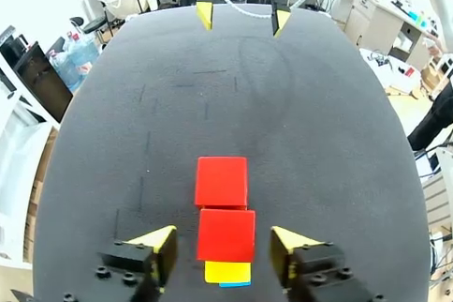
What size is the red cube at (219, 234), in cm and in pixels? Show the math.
Actual span ≈ 3.2 cm
Opposite edges: (198, 234), (254, 236)
Span in the image = √((254 - 198)² + (236 - 234)²) = 56 px
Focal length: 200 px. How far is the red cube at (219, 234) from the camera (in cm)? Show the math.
Depth = focal length × actual span / span in the image = 200 × 3.2 / 56 = 11.4 cm
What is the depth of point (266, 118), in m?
0.280
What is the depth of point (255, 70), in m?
0.330
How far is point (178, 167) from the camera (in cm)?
25.0
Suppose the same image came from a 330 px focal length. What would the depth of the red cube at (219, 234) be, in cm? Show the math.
Depth = focal length × actual span / span in the image = 330 × 3.2 / 56 = 18.9 cm
